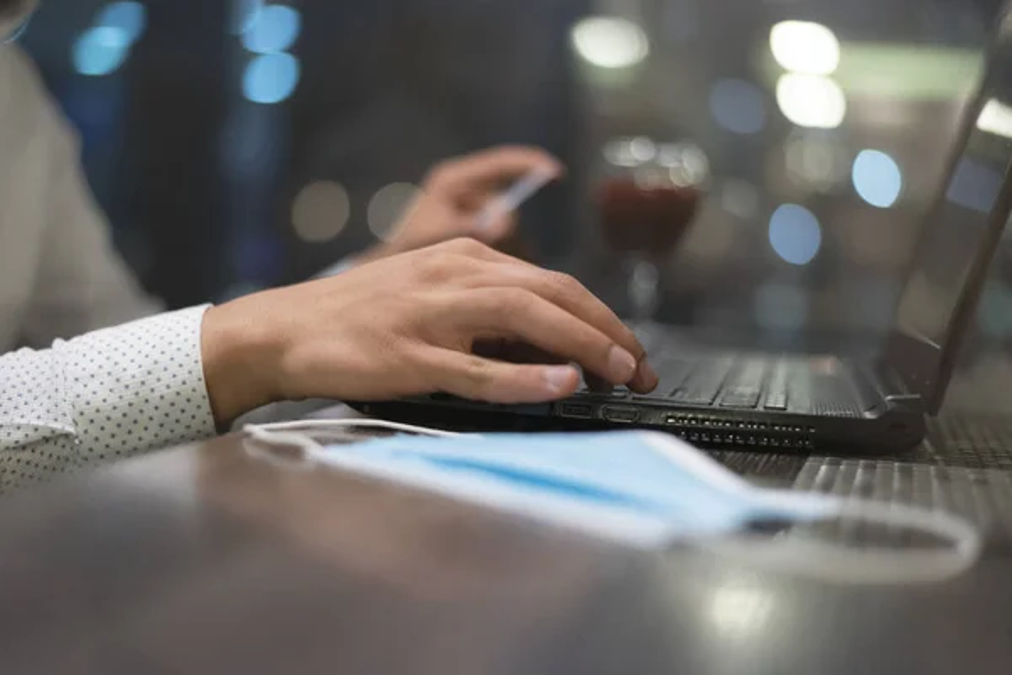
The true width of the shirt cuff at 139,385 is 5.7 centimeters.
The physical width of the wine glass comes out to 6.4 centimeters.
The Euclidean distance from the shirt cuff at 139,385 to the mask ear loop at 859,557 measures 31.2 centimeters.
